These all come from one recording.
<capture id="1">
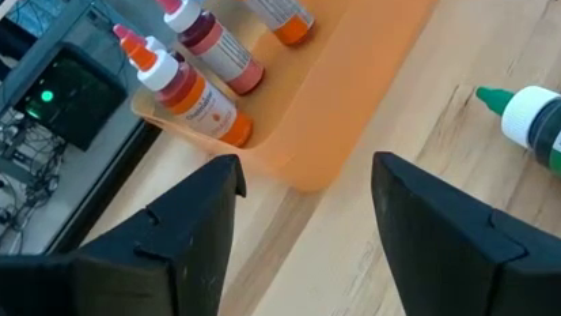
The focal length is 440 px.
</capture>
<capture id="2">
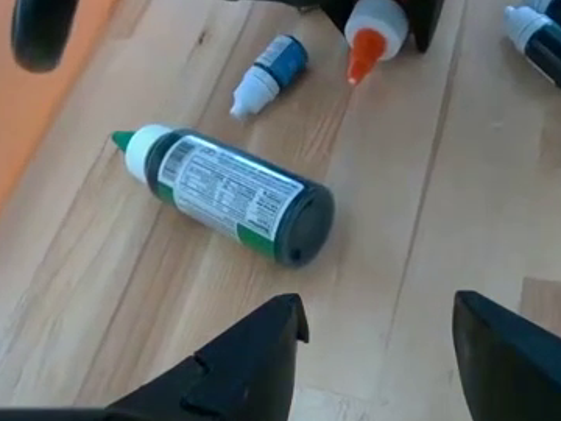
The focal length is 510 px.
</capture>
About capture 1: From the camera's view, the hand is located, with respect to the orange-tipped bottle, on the right.
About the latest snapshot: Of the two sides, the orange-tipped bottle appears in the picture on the right.
